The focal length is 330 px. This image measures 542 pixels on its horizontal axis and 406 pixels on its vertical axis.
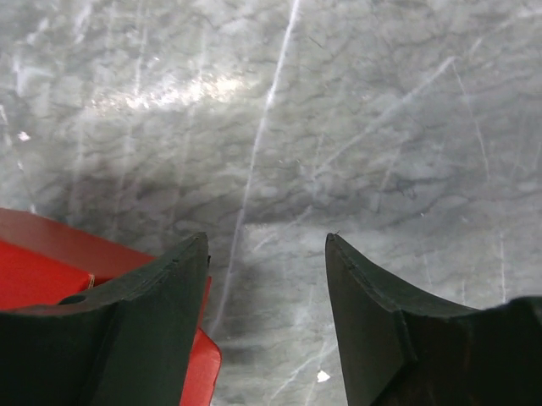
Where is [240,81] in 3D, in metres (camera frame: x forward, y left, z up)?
(0.179, 0.020, 0.065)

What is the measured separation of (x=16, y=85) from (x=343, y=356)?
0.739ft

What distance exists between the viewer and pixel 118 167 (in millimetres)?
199

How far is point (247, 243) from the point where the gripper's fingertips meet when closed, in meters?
0.06

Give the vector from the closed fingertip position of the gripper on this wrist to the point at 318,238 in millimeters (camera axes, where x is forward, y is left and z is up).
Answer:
(50, -30, -4)

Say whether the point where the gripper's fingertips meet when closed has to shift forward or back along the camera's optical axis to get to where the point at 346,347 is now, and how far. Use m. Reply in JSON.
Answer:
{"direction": "back", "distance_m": 0.044}

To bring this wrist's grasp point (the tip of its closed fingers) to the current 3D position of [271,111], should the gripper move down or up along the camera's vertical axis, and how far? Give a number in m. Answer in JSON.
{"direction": "up", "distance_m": 0.068}

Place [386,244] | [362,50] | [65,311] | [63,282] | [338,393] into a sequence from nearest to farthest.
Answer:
[65,311] < [63,282] < [362,50] < [386,244] < [338,393]

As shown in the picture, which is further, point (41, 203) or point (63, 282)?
point (41, 203)

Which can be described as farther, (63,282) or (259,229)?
(259,229)

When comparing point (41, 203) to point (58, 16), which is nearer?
point (58, 16)

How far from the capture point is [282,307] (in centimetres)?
21.3

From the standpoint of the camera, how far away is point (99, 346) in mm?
62

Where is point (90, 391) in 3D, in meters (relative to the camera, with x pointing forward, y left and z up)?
(0.064, 0.036, -0.037)

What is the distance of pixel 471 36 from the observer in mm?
164

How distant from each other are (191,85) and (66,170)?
9.6 centimetres

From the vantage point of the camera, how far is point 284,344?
0.22 m

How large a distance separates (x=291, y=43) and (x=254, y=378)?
21.5cm

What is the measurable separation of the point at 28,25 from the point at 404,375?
0.784 ft

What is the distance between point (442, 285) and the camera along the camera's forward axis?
0.20 m

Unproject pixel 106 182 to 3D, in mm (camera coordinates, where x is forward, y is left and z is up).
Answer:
(202, 104, 12)

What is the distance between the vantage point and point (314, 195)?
192 millimetres

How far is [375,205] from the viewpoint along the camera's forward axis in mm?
190

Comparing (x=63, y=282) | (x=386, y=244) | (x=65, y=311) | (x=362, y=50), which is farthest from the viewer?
(x=386, y=244)

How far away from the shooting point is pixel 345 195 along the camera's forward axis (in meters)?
0.19

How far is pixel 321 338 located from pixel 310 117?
141mm

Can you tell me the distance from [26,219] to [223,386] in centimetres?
16.6
